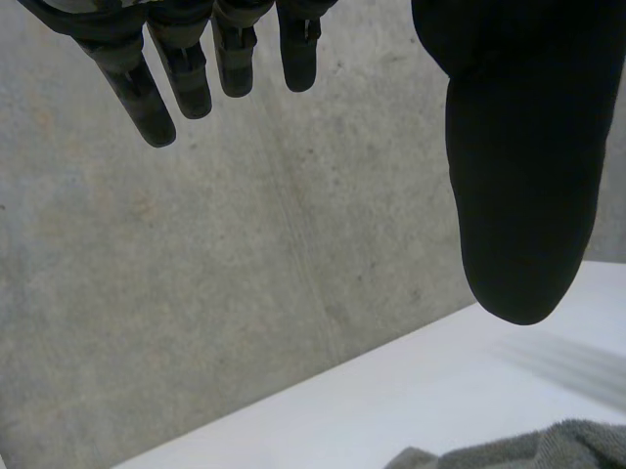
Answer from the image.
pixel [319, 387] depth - 70.9 centimeters
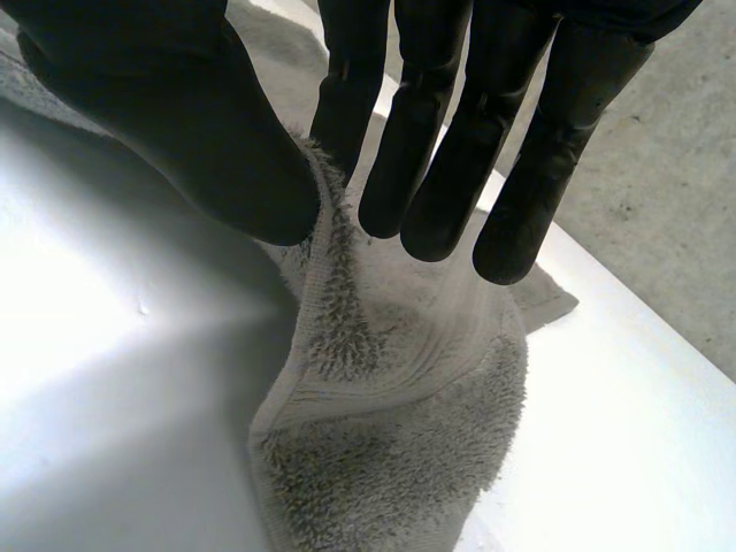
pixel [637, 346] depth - 46.5 centimeters
